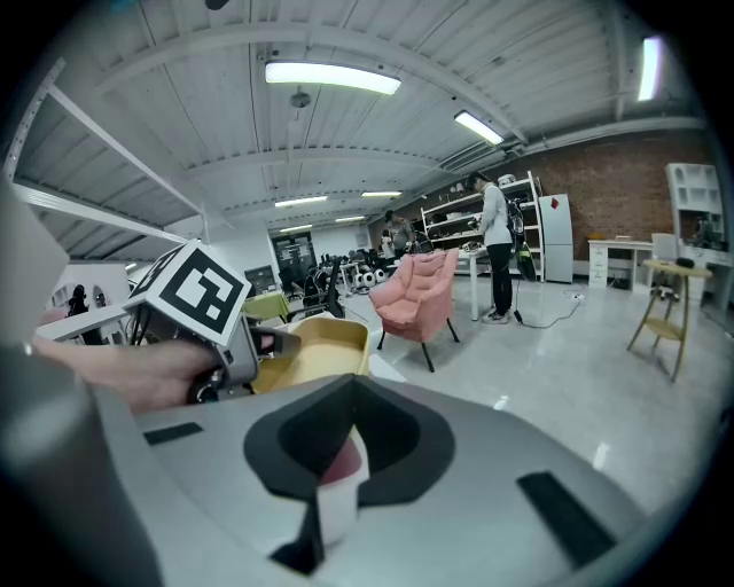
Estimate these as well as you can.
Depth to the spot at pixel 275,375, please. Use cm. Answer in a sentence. The distance from the camera to the spot at pixel 275,375 is 19.4 centimeters.
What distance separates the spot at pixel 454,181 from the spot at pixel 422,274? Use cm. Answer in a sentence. The 3D distance between the spot at pixel 454,181 and the spot at pixel 422,274 comes to 406.1 centimeters.
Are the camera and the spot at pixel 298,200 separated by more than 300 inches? nope
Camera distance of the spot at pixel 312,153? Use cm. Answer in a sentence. The spot at pixel 312,153 appears at a camera distance of 242.0 centimeters.
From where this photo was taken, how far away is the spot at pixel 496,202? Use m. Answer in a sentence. The spot at pixel 496,202 has a depth from the camera of 1.338 meters.
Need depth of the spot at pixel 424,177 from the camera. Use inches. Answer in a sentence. The spot at pixel 424,177 sits 165.2 inches from the camera.
